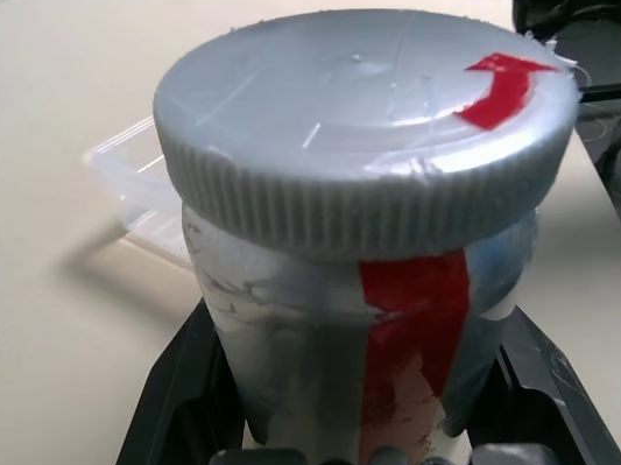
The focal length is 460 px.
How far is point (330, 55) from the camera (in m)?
0.069
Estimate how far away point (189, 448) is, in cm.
8.1
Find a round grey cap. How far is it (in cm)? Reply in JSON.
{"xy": [357, 134], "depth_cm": 5.4}
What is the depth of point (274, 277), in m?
0.061
